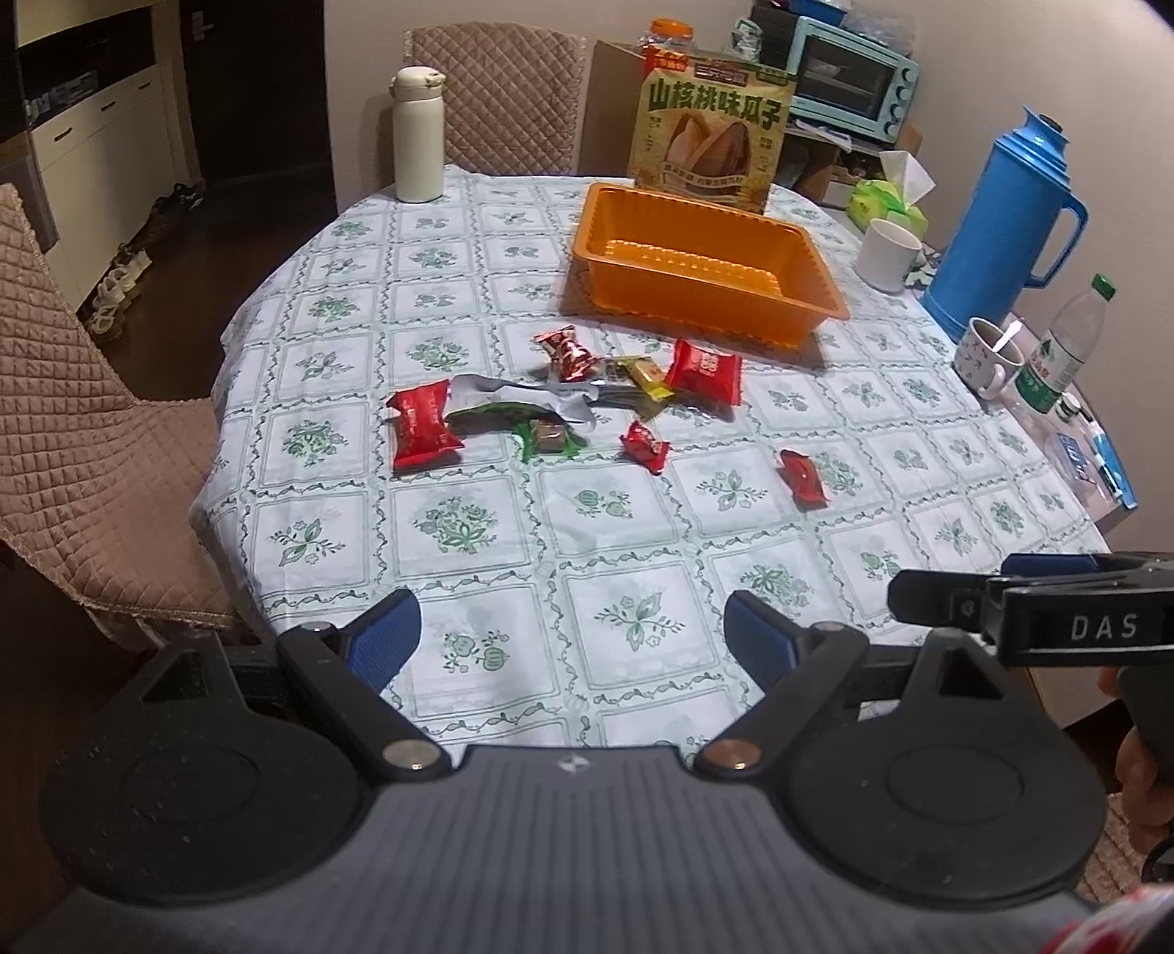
Q1. Is it false or true that the small red candy near (703, 372) lies on the side of the white flask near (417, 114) opposite the right?
A1. false

Q2. Is pulling the white flask to the right in the photo a way to move it away from the small red candy near (703, 372)?
A2. no

